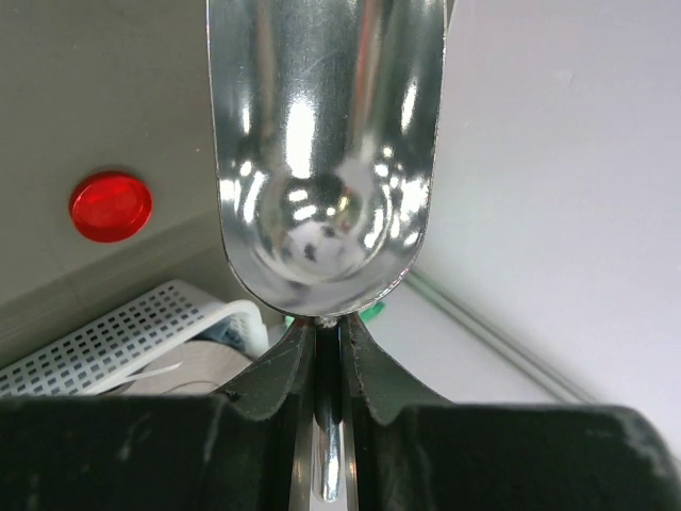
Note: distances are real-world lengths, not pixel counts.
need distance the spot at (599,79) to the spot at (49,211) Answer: About 0.556 metres.
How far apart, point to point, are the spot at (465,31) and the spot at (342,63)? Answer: About 0.521 metres.
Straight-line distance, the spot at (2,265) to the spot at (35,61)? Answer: About 0.161 metres.
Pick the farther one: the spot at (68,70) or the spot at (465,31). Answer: The spot at (465,31).
